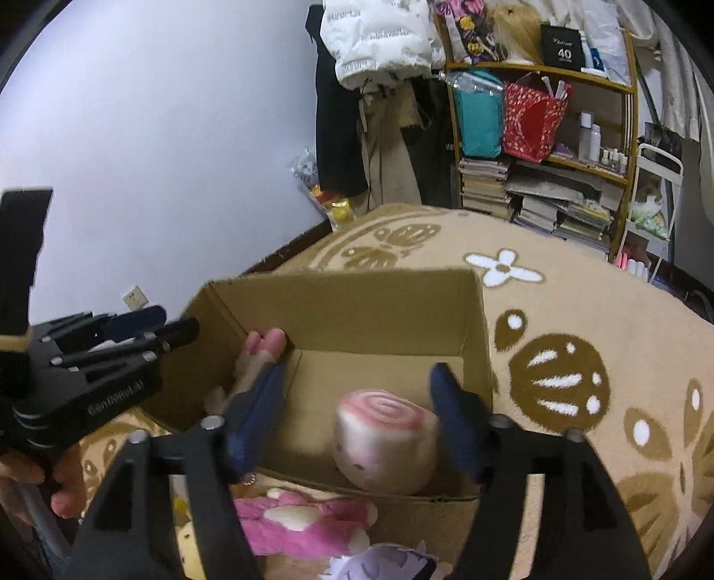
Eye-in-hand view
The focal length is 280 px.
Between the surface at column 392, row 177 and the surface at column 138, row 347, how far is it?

109 centimetres

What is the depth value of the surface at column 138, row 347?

11 centimetres

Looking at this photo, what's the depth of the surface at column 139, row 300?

85 centimetres

